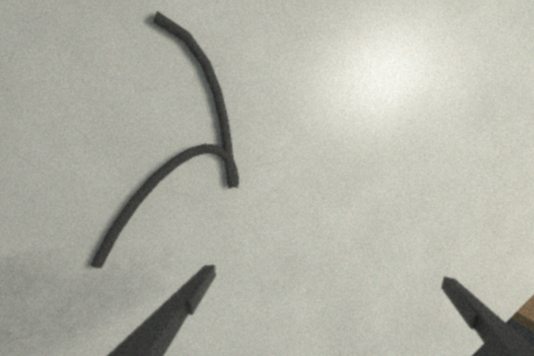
Q: Estimate how far point [94, 71] sits to the left or right of the gripper tips.
(A) left 5in (B) right 5in
A: A
Q: Estimate how far point [23, 19] sits to the left or right of the gripper tips.
(A) right 6in (B) left 6in
A: B
Q: From the tips of the fingers, how far forward along the approach axis is point [23, 19]? No need to be exact.
A: 3in
Q: To aim the TCP right at point [23, 19], is that up or down in the image?
(A) up (B) down
A: A
Q: Along the gripper's pointing direction, how far is the fingertip plane from point [94, 71]?
(A) 3in (B) 5in (C) 2in (D) 10in
A: A
